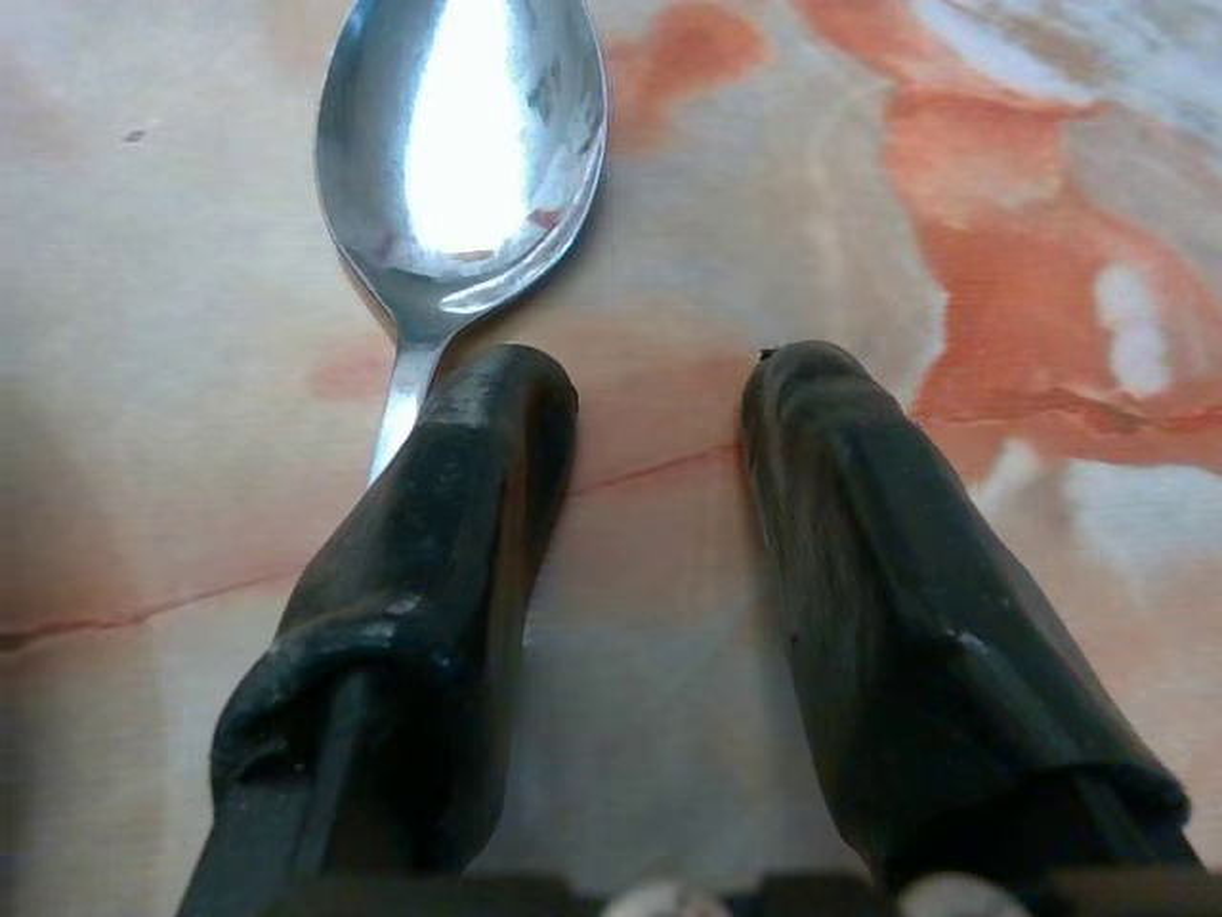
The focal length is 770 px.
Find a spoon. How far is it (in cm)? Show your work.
Position in the image: (461, 161)
Edges: (335, 242), (573, 242)
Size in pixels = 573 - 335 = 238 px
Actual size ~ 3.6 cm
Distance from the camera = focal length * actual size / size in pixels = 770 * 3.6 / 238 = 11.6 cm
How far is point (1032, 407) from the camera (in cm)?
11.9
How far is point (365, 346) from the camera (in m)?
0.106
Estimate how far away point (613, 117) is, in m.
0.126
